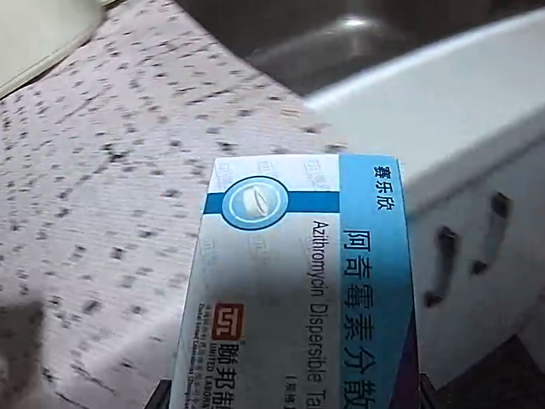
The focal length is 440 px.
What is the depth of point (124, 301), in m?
0.217
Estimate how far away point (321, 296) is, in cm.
11.6
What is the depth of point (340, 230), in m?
0.127
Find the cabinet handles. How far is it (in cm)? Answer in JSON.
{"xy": [444, 266], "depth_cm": 37.5}
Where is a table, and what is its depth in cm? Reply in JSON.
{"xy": [43, 209], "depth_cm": 26.9}
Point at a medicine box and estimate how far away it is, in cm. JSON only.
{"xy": [291, 324], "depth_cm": 11.2}
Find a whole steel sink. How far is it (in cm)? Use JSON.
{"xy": [348, 3], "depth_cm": 53.4}
